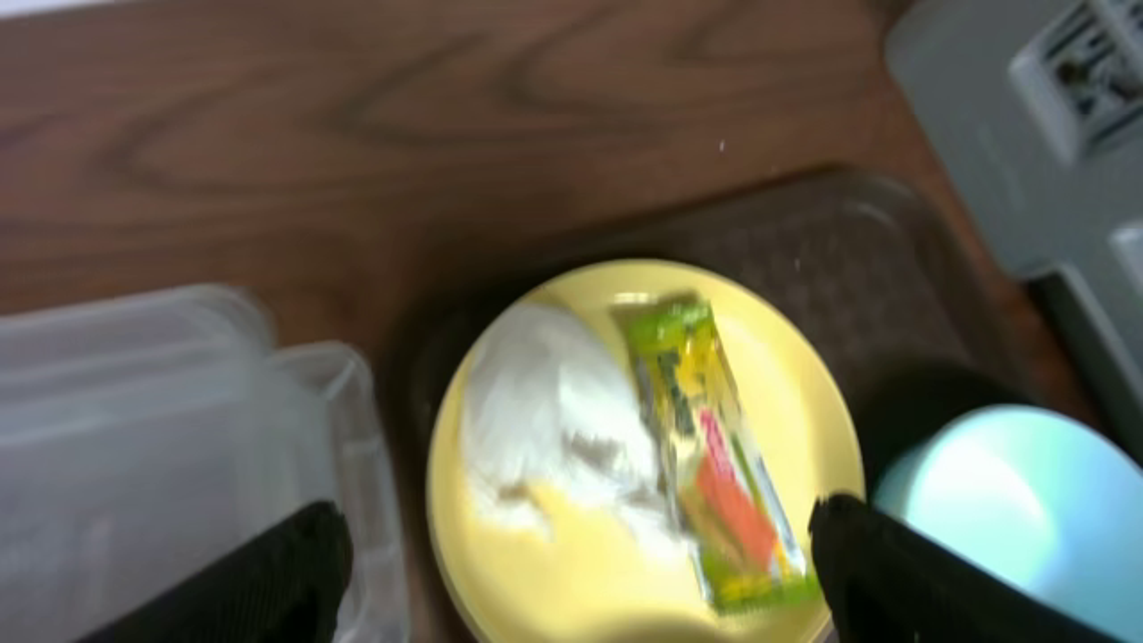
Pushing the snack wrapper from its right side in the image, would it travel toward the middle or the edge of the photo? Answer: the middle
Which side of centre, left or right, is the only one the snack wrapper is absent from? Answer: left
